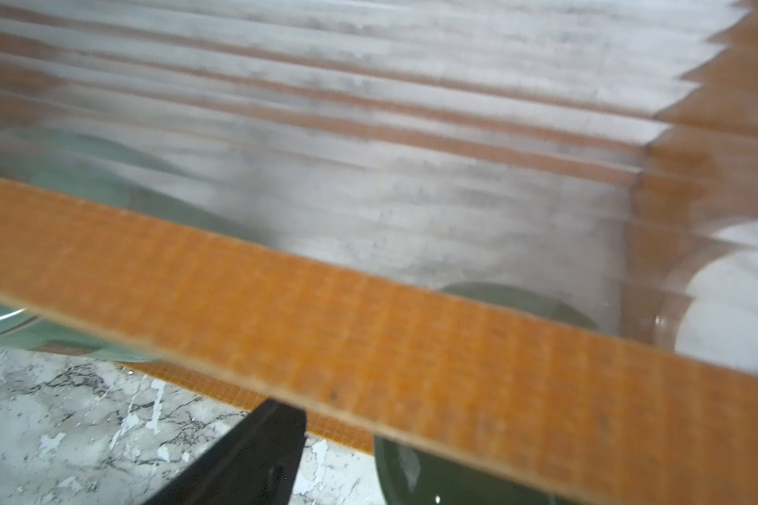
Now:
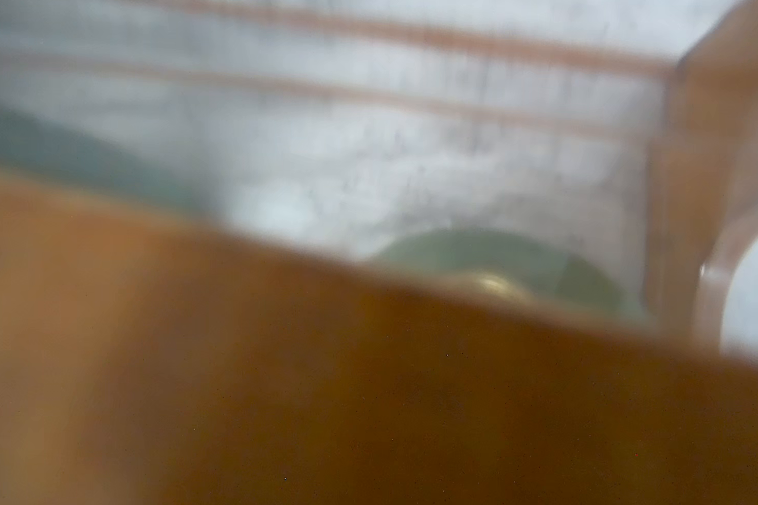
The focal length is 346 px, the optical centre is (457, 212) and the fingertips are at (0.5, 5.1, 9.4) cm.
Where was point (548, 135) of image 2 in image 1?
[542, 214]
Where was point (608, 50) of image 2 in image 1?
[585, 161]
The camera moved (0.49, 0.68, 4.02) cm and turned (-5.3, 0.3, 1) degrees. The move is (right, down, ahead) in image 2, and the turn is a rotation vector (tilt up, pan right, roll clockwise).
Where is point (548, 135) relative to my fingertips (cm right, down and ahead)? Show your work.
Match in image 1: (542, 214)
Lens distortion: small, but non-square pixels can throw off triangulation
Estimated depth ≈ 18.3 cm
Right of the camera ≈ 4.8 cm
Down from the camera ≈ -3.8 cm
From the fingertips = (right, down, depth) - fingertips = (4.8, -3.8, 18.3) - (0.5, 5.1, 9.4) = (4.3, -8.9, 8.9) cm
Would closing now pinch that exact spot? no
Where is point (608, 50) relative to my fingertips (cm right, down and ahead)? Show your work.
Match in image 1: (585, 161)
Lens distortion: small, but non-square pixels can throw off triangulation
Estimated depth ≈ 19.2 cm
Right of the camera ≈ 8.4 cm
Down from the camera ≈ -8.4 cm
From the fingertips = (right, down, depth) - fingertips = (8.4, -8.4, 19.2) - (0.5, 5.1, 9.4) = (7.9, -13.5, 9.8) cm
Would closing now pinch that exact spot? no
